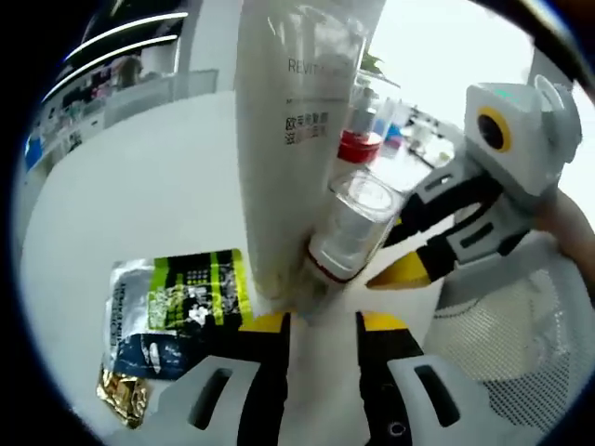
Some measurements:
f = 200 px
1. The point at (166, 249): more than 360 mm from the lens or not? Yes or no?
No.
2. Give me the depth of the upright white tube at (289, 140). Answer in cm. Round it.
6 cm.
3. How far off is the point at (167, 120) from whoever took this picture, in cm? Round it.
42 cm.
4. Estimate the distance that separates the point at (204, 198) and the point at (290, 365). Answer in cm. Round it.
21 cm.
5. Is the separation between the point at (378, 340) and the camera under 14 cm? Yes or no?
Yes.
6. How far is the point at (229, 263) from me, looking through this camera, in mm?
169 mm.
